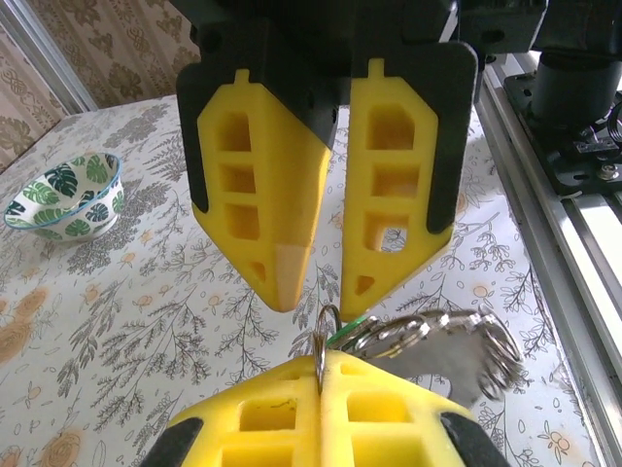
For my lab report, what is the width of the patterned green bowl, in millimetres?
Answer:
118 millimeters
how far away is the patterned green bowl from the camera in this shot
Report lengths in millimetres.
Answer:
441 millimeters
